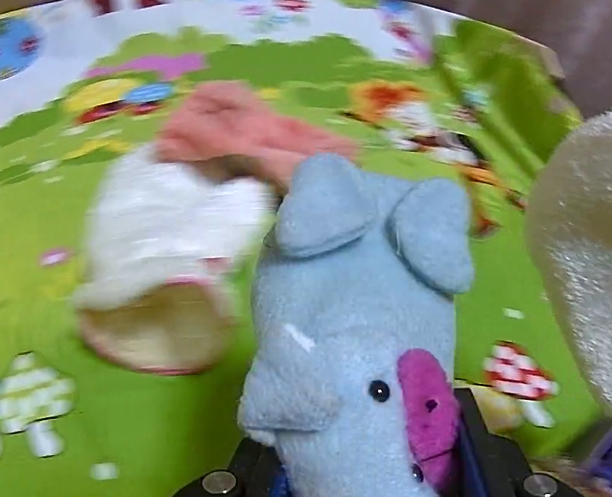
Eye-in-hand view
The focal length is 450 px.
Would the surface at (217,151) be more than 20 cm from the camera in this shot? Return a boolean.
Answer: True
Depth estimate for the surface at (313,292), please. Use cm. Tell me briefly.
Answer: It's roughly 10.2 cm from the lens.
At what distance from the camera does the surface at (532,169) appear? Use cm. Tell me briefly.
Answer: It's roughly 46.1 cm from the lens.
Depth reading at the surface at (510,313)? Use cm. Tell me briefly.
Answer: The surface at (510,313) sits about 33.1 cm away.
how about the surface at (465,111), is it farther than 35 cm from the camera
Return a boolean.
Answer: True
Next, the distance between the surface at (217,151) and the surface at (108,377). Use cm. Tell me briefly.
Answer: About 17.3 cm.
